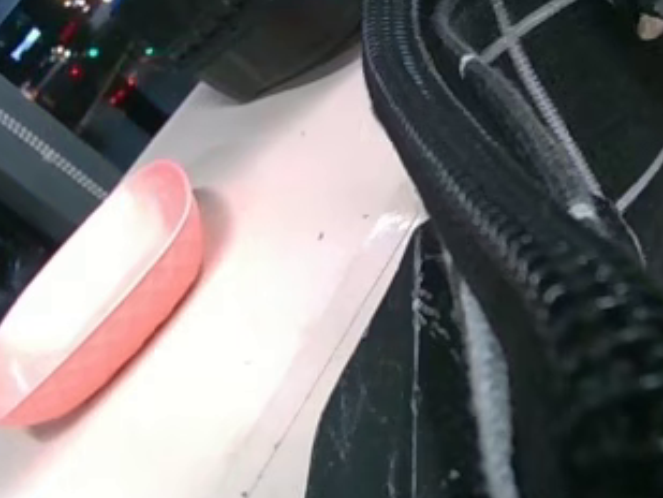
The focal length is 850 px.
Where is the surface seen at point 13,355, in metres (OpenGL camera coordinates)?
(-0.160, -0.053, -0.457)

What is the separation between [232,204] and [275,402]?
0.589ft

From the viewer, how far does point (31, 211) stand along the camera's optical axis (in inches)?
36.32

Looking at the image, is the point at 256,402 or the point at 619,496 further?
the point at 256,402

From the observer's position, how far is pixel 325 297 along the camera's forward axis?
0.31 metres

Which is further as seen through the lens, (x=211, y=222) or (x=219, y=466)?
(x=211, y=222)

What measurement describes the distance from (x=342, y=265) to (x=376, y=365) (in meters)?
0.25

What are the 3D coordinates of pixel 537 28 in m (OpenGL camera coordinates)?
(0.028, 0.030, -0.111)

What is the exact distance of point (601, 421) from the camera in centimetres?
6.2

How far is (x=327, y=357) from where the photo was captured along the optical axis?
0.28 metres

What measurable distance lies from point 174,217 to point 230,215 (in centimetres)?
3.3

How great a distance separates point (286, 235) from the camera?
14.84 inches

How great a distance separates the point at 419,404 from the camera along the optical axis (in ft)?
0.22

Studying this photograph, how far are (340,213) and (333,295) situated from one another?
0.167 feet

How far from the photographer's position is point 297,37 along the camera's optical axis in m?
0.46

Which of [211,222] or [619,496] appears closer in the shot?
[619,496]

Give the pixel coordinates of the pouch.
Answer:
(558, 303)

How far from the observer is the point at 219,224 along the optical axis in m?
0.45
